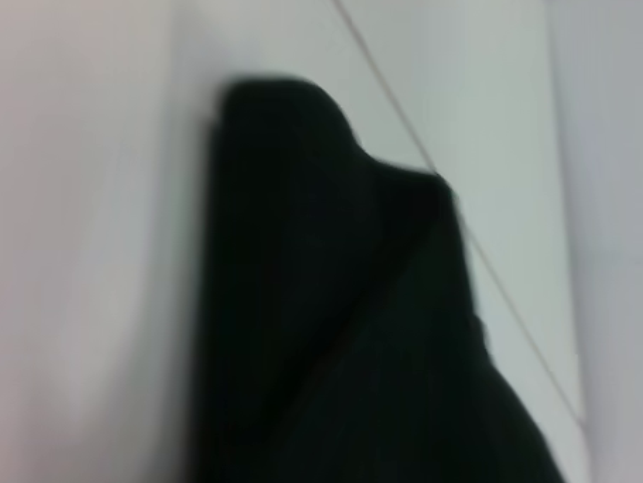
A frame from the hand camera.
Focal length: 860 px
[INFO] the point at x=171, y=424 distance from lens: 209 millimetres
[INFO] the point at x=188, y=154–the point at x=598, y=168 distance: 819 millimetres
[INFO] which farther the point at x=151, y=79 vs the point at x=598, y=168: The point at x=598, y=168
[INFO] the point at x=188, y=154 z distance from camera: 237 millimetres
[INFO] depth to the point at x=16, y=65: 180 millimetres
